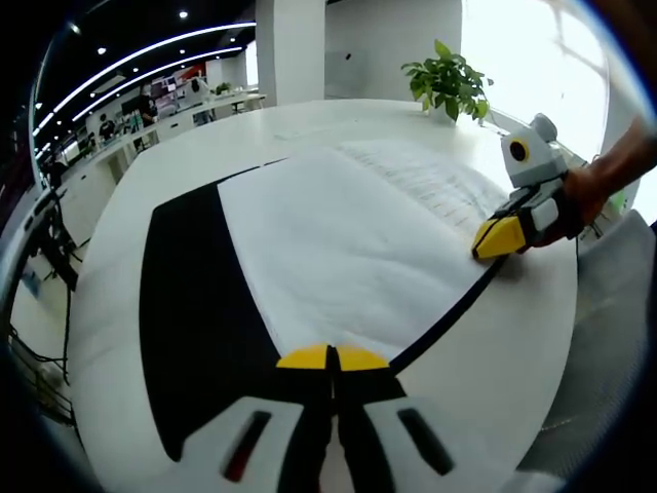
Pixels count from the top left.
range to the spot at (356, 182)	25.3 centimeters
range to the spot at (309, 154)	32.1 centimeters
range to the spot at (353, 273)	15.9 centimeters
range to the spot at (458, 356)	11.2 centimeters
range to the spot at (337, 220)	20.3 centimeters
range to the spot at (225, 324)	13.0 centimeters
